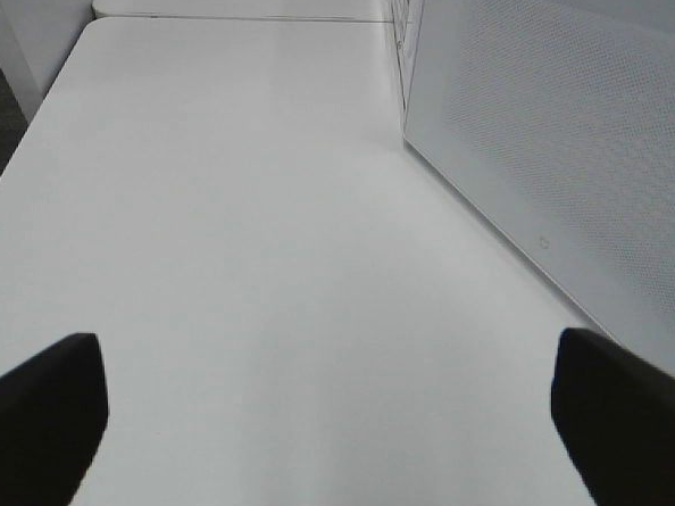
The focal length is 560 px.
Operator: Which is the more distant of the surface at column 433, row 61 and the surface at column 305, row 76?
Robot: surface at column 305, row 76
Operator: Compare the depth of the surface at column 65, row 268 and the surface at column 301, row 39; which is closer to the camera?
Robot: surface at column 65, row 268
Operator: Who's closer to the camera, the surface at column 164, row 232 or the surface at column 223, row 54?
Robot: surface at column 164, row 232
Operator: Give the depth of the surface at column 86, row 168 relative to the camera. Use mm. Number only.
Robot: 483
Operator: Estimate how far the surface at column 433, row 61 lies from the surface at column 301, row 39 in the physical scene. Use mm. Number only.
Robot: 240
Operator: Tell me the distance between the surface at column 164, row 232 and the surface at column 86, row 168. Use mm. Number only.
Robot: 109
